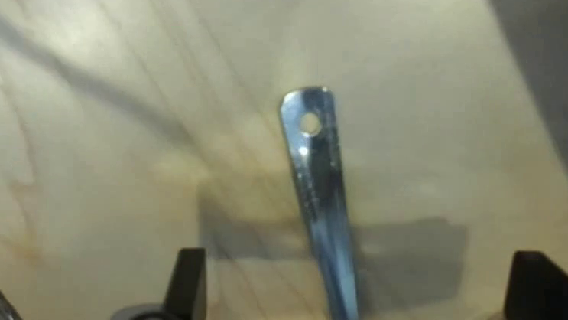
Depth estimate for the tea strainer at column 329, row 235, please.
189 mm
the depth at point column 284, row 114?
176 mm
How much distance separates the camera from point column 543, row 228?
193 mm
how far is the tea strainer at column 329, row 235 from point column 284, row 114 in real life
44 mm
